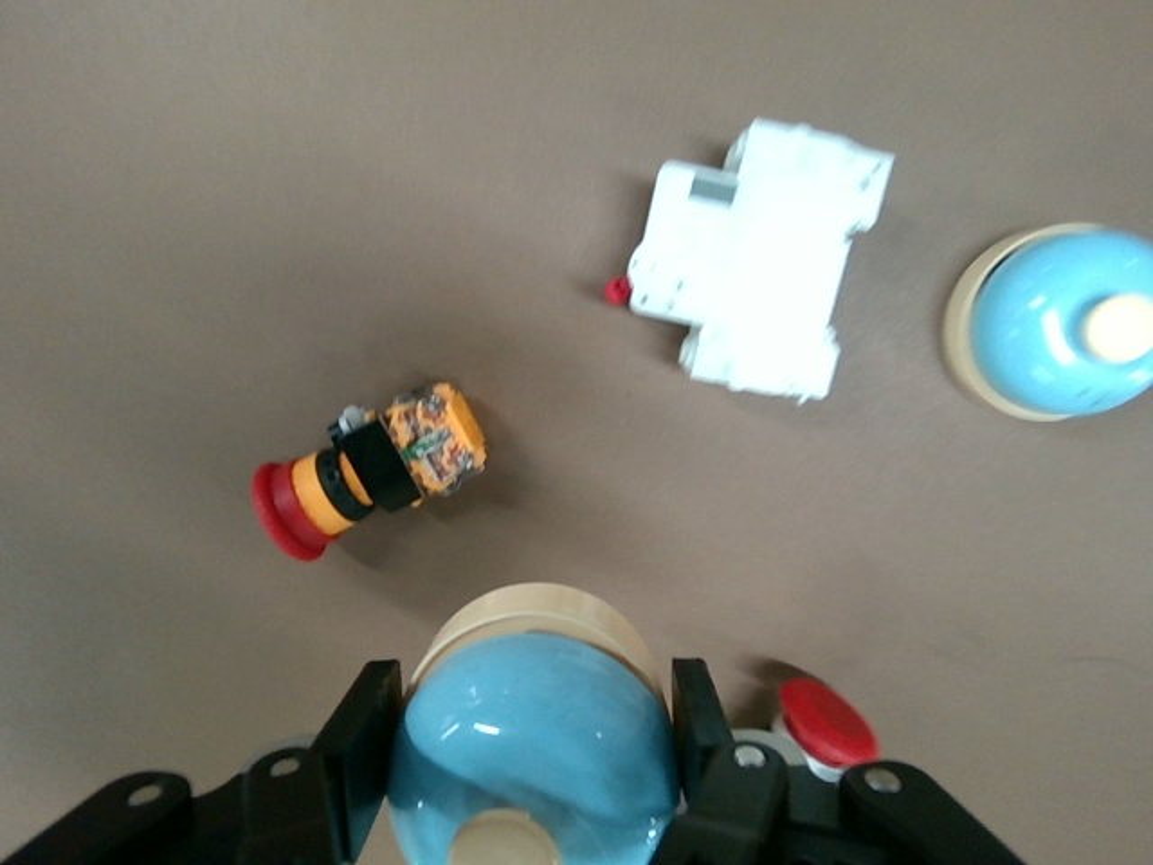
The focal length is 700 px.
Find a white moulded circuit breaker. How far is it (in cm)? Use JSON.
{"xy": [739, 260], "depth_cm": 20.9}
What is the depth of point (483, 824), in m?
0.116
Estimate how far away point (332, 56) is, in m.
0.236
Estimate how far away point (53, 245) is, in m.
0.254
